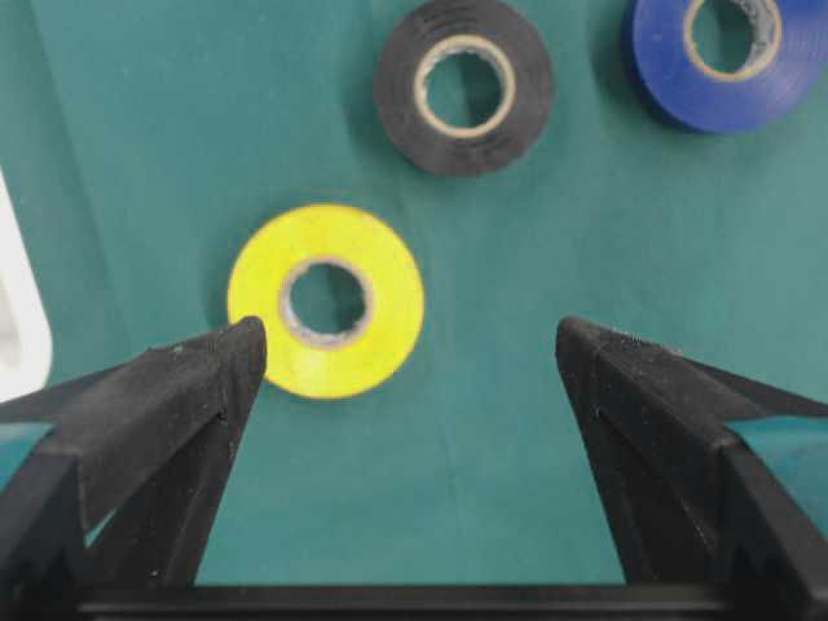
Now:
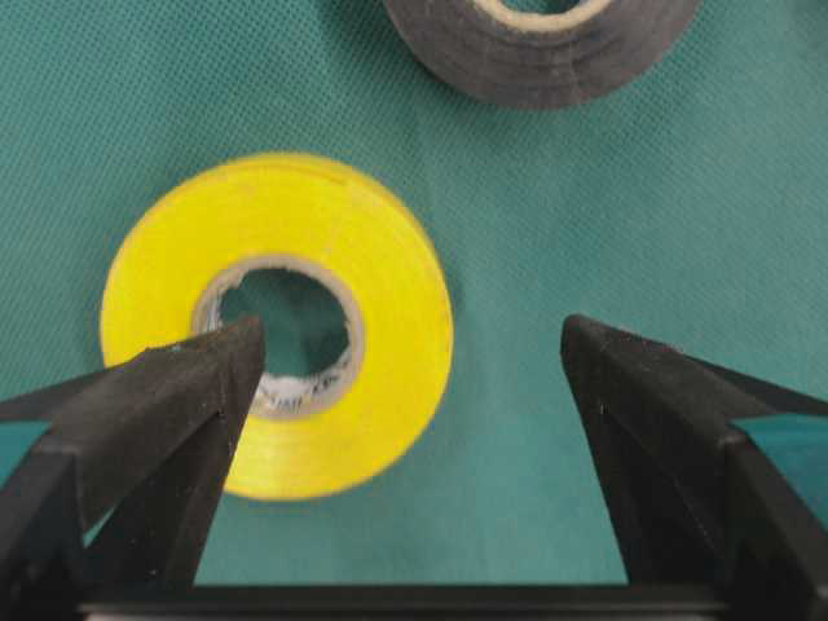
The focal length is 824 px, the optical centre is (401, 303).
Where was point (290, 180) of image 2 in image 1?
[333, 216]
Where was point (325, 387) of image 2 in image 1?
[351, 331]
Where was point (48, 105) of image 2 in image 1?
[196, 179]
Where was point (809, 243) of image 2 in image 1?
[626, 252]
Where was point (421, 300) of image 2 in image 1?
[404, 281]
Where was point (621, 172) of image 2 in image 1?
[516, 213]
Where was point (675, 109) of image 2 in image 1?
[545, 177]
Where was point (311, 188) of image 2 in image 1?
[345, 220]
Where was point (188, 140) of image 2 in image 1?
[273, 197]
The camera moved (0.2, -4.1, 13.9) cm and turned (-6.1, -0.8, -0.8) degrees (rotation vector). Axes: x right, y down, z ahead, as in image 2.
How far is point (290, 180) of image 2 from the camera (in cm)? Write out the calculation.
In image 1: (333, 216)
Lens distortion: small
Without the rotation = (333, 216) rotated by (6.1, 0.8, 0.8) degrees = (345, 125)
Shift in x = 345 − 290 = 55 px
Pixels from centre = 345 − 401 = -56 px
Depth = (focal length × move right − pixels from centre × move ahead) / shift = (824 × 0.2 − (-56) × 13.9) / 55 = (164.8 − (-778.4)) / 55 = 943.2 / 55 = 17.1 cm
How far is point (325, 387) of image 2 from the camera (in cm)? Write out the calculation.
In image 1: (351, 331)
Lens distortion: small
Without the rotation = (351, 331) rotated by (6.1, 0.8, 0.8) degrees = (363, 243)
Shift in y = 243 − 387 = -144 px
Pixels from centre = 243 − 303 = -60 px
Depth = (focal length × move down − pixels from centre × move ahead) / shift = (824 × (-4.1) − (-60) × 13.9) / (-144) = (-3378.4 − (-834)) / (-144) = -2544.4 / (-144) = 17.7 cm
